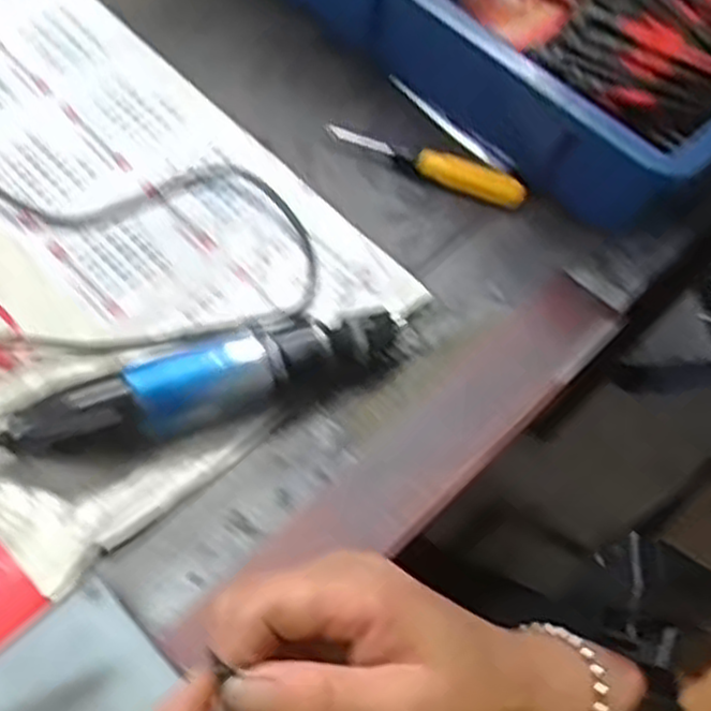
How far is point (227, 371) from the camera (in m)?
0.417
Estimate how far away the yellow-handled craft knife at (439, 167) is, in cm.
51.5
